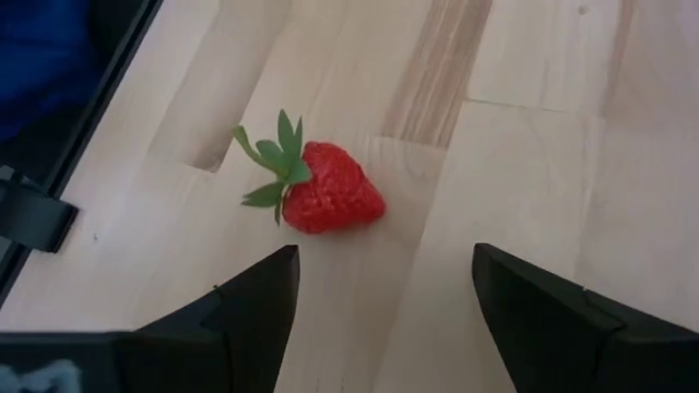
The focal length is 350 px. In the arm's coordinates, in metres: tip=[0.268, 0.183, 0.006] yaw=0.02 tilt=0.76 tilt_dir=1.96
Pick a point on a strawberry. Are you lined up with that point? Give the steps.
Strawberry: pixel (321, 192)
Going straight down, the gripper lands at: (396, 266)
Gap right in the image ~ -0.019 m
Gap up in the image ~ 0.020 m
Image right, in the arm's axes = (cos(yaw), sin(yaw)) = (cos(0.02), sin(0.02)) = (1.000, 0.020)
Image up, in the arm's axes = (-sin(yaw), cos(yaw)) = (-0.020, 1.000)
Move = gap right * image right + gap up * image up = -0.019 * (1.000, 0.020) + 0.020 * (-0.020, 1.000) = (-0.019, 0.020) m
Target = tip + move = (0.268, 0.183) + (-0.019, 0.020) = (0.249, 0.203) m
Length of the move = sqrt((-0.019)**2 + 0.020**2) = 0.028 m
Lined up (within 0.02 m)? 0.028 >= 0.02, so no
